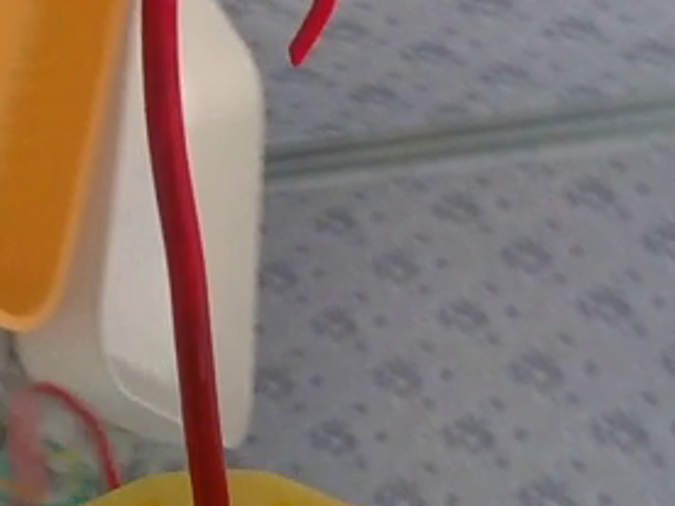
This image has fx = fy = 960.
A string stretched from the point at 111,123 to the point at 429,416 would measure 0.47 m.
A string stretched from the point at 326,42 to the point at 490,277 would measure 0.28 m.
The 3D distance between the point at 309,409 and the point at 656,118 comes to 0.44 m.
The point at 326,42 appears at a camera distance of 0.90 m.
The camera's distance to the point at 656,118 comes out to 0.98 m.
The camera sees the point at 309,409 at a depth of 0.98 m.
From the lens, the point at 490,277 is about 0.98 m away.
